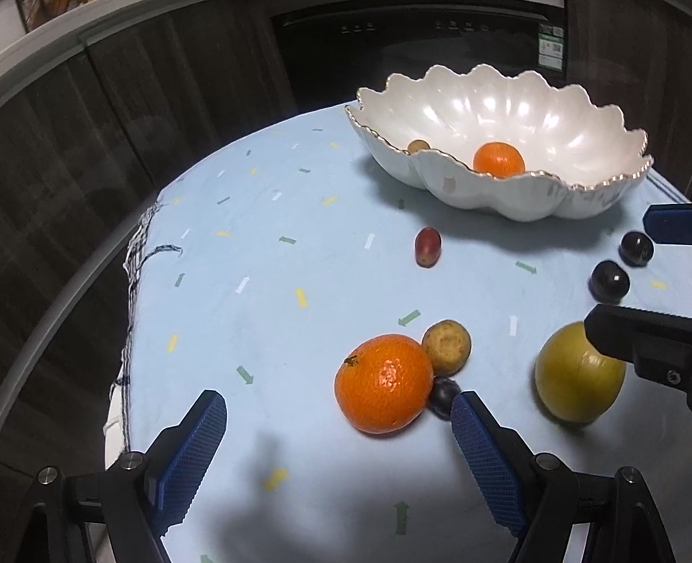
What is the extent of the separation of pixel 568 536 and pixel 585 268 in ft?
0.658

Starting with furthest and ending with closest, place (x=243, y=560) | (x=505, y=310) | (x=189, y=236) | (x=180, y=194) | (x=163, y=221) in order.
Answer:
(x=180, y=194), (x=163, y=221), (x=189, y=236), (x=505, y=310), (x=243, y=560)

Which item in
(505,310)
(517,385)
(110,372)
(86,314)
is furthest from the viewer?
(110,372)

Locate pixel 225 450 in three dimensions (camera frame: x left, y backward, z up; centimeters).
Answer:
(6.4, -14.6, -8.8)

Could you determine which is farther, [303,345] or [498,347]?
[303,345]

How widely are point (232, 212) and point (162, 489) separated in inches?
10.82

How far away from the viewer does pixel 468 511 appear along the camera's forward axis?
0.357ft

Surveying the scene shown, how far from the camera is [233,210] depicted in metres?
0.299

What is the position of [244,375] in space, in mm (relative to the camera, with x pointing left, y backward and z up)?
(59, -177, -54)

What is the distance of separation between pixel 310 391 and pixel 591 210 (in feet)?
0.704

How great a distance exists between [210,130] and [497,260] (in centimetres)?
60.8

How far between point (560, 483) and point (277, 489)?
0.411 feet

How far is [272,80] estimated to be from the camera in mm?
667

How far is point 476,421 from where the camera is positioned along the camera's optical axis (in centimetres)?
8.8

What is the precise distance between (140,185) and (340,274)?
47.3cm

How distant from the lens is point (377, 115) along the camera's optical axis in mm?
299

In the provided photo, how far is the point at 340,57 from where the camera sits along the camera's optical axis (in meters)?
0.569

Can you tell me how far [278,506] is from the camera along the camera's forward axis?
0.406ft

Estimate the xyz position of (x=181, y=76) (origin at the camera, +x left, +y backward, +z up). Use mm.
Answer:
(301, -466, 394)

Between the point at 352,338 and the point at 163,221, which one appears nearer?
the point at 352,338

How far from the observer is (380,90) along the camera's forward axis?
60.2cm

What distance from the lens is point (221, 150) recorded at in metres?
0.426
